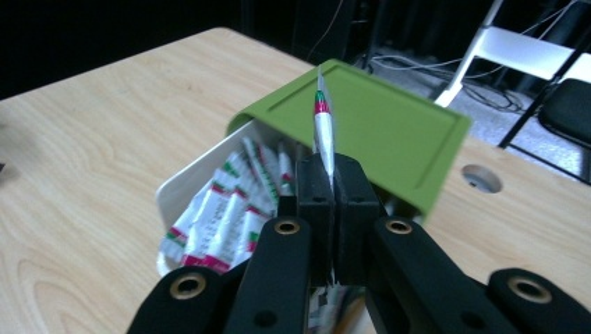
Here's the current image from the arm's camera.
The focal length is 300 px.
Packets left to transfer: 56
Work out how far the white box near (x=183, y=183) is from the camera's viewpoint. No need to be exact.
8 inches
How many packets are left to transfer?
There are 56 packets left to transfer.
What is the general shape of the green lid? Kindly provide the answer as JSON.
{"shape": "rectangular with rounded corners"}
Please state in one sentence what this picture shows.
The picture shows a black gripper holding a slim packet above a white container of similar packets with a green lid, on a wooden table.
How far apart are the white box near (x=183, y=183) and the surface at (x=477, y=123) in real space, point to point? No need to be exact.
69 inches
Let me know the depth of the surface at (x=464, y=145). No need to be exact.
17 inches
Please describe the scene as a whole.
A black two-fingered gripper is positioned over a light wooden table, grasping a slender packet between its tips. Beneath it is a white container filled with white packets that have red and green markings, with a green lid beside or attached to it. In the background, a chair and some cables are visible on a grey floor.
